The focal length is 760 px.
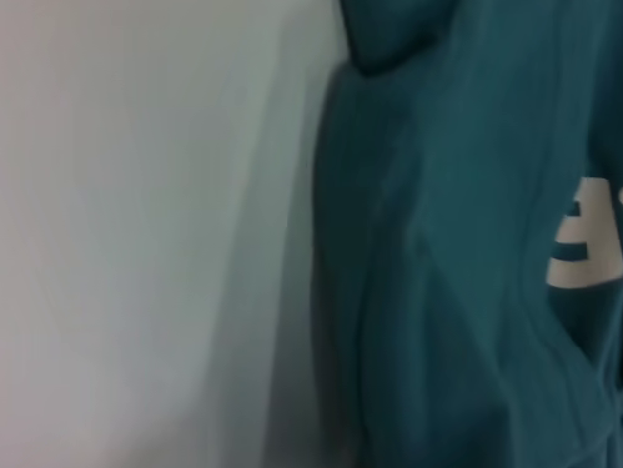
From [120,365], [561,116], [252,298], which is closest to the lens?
[120,365]

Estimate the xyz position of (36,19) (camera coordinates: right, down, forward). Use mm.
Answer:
(-48, -38, 137)

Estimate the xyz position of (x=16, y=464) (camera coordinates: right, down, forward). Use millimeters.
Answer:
(-52, 41, 135)

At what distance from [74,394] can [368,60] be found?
11.1 centimetres

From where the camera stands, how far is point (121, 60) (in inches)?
5.95

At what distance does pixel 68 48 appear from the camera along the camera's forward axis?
0.14 m

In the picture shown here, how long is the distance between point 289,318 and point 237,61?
2.55 inches

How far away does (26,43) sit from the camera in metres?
0.14

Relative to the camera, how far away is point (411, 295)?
20.3 cm

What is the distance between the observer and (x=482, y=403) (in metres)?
0.21

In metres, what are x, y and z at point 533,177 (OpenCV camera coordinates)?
(0.077, -0.020, 0.265)

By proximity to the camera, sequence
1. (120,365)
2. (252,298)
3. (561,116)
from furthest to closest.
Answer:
1. (561,116)
2. (252,298)
3. (120,365)

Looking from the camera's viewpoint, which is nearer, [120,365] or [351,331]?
[120,365]

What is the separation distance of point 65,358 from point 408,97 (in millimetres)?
104

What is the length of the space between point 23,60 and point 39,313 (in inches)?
1.76

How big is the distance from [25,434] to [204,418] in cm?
4.4

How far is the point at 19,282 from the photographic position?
13.5 cm

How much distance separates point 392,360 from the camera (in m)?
0.20

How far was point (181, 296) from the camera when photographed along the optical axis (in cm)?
16.5

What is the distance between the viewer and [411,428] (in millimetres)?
201

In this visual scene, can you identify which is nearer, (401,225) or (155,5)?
(155,5)

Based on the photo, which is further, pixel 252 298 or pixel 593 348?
pixel 593 348
